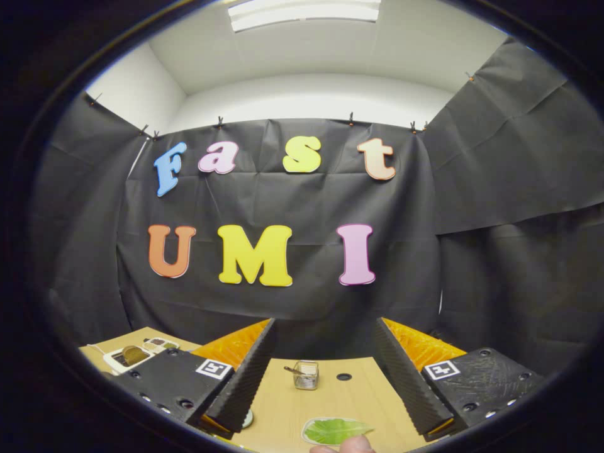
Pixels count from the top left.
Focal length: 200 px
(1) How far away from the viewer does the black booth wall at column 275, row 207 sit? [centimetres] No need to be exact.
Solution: About 95 cm.
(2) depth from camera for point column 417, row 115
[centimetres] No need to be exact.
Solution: Looks like 101 cm.
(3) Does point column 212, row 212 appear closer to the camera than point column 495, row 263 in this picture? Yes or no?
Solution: No.
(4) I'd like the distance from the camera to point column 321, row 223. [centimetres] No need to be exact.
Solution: Approximately 93 cm.
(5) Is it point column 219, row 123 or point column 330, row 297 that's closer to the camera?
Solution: Point column 330, row 297.
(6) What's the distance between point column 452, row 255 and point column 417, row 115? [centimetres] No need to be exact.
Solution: roughly 109 cm
